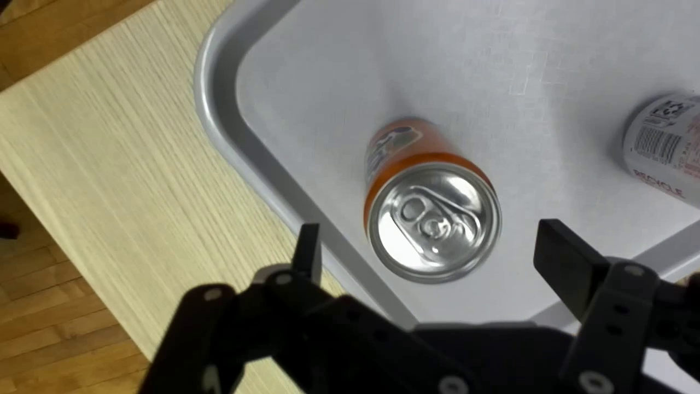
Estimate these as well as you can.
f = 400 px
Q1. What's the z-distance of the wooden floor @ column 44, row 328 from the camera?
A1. 1221 mm.

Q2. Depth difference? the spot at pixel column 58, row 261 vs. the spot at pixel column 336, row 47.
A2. 903 mm.

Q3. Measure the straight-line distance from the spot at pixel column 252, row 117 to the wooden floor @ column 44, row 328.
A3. 1387 mm.

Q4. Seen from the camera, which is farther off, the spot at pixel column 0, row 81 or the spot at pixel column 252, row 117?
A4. The spot at pixel column 0, row 81.

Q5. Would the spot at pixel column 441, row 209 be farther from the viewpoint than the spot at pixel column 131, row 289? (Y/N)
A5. N.

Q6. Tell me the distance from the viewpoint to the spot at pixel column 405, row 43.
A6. 236 mm.

